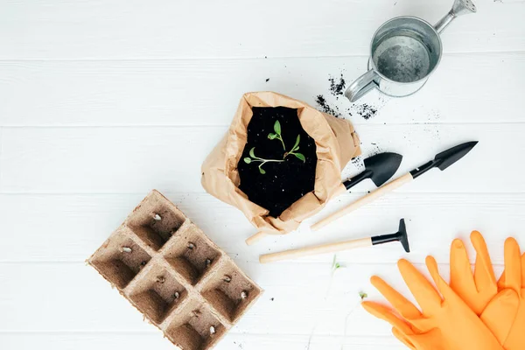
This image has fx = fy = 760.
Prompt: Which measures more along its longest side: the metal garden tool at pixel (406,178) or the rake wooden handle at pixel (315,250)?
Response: The metal garden tool.

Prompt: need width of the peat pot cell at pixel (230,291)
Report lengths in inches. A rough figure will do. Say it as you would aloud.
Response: Two inches.

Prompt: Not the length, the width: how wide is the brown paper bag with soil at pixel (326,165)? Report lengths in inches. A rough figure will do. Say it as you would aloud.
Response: Seven inches.

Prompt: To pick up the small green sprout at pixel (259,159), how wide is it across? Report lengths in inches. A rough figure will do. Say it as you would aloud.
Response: One inch.

